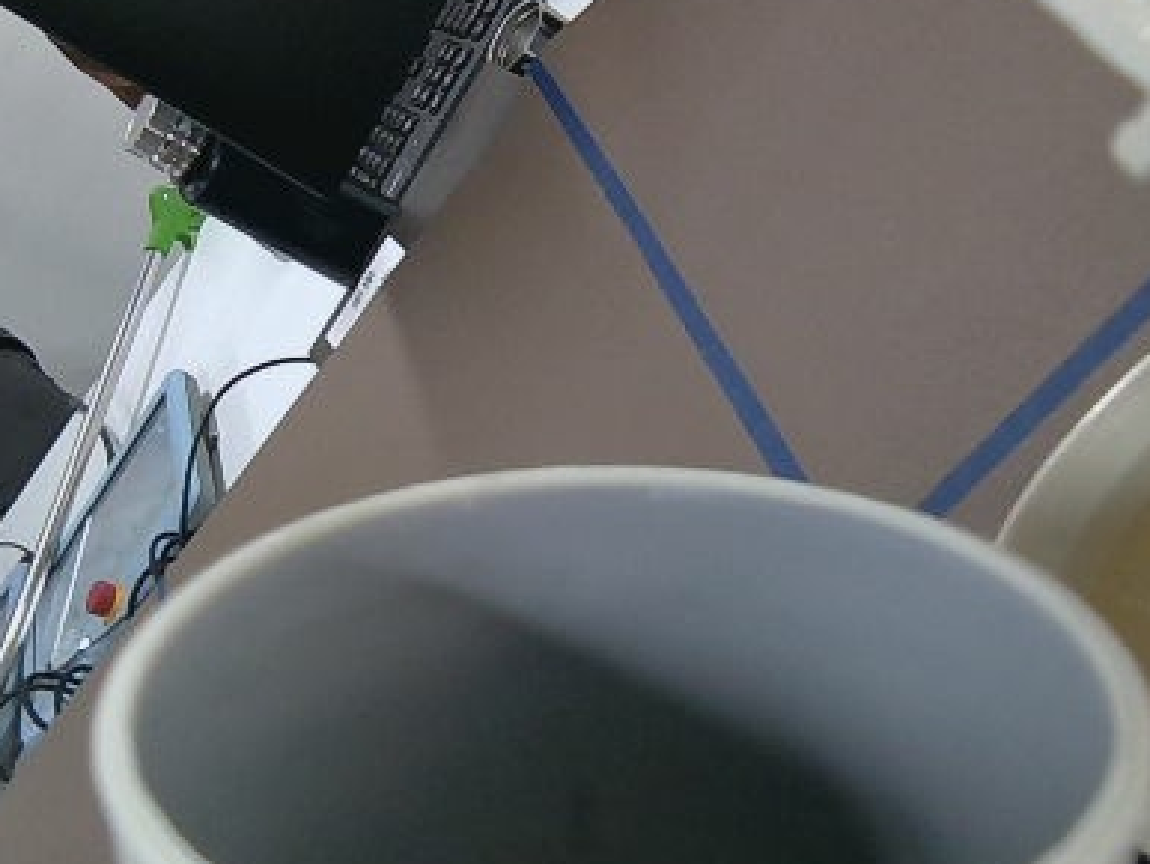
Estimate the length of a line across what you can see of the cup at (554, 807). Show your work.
Physical size: about 8.0 cm
Endpoints: (105, 807), (1148, 807)
Size in pixels = 1148 - 105 = 1043 px
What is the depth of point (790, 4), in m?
0.569
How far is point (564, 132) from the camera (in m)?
0.681
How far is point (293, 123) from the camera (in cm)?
78.7
